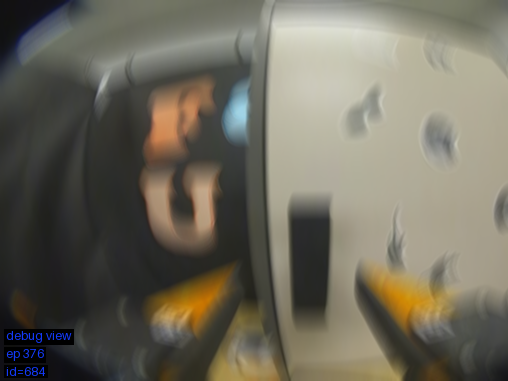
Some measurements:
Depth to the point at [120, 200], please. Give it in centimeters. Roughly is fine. 84 centimeters
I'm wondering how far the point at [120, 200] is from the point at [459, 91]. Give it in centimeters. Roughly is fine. 107 centimeters
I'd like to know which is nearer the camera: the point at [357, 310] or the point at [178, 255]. the point at [357, 310]
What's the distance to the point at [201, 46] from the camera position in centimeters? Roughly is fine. 99 centimeters
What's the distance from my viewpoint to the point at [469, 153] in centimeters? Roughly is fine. 17 centimeters
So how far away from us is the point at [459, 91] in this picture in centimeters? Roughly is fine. 17 centimeters
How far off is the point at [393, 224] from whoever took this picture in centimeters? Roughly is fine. 19 centimeters
